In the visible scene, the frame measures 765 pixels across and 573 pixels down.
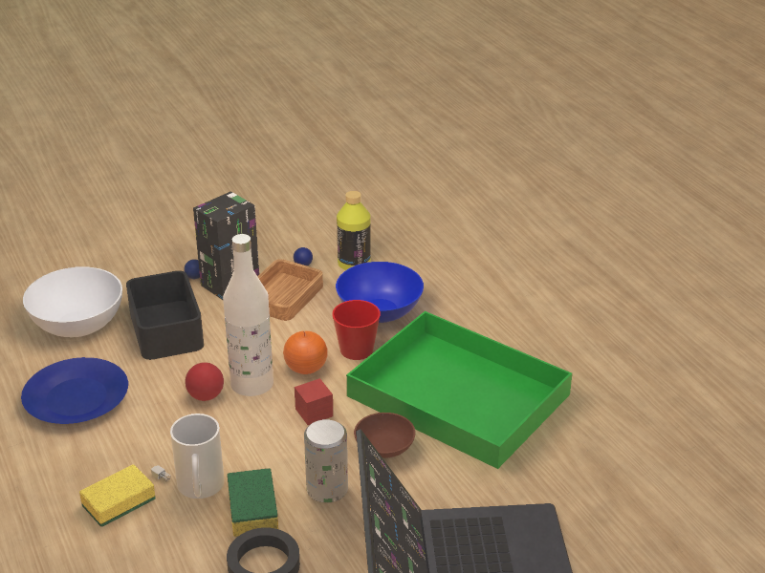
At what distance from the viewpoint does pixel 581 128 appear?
2993 mm

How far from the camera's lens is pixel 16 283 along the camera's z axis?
2433 mm

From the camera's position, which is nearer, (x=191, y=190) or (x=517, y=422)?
(x=517, y=422)

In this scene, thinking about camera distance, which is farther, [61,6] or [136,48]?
[61,6]

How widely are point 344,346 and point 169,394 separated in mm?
322

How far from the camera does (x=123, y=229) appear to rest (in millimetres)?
2601

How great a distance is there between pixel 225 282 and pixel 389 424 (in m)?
0.500

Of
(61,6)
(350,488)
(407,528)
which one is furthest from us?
(61,6)

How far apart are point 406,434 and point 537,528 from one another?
0.290 meters

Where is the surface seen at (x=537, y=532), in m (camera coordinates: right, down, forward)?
(0.236, 0.373, 1.858)

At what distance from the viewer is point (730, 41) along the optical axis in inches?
135.21

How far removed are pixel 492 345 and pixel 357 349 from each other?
0.244 m

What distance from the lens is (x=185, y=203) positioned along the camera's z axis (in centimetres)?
269.0

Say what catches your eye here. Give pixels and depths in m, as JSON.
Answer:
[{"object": "bin", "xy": [162, 308], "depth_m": 2.356}, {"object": "ball", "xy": [303, 256], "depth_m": 2.457}]

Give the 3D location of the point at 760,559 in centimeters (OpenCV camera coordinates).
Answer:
(56.5, 40.8, 183.0)

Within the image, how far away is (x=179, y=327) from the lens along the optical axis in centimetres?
220.9

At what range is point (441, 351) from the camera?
7.365 feet

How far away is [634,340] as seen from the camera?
2280mm
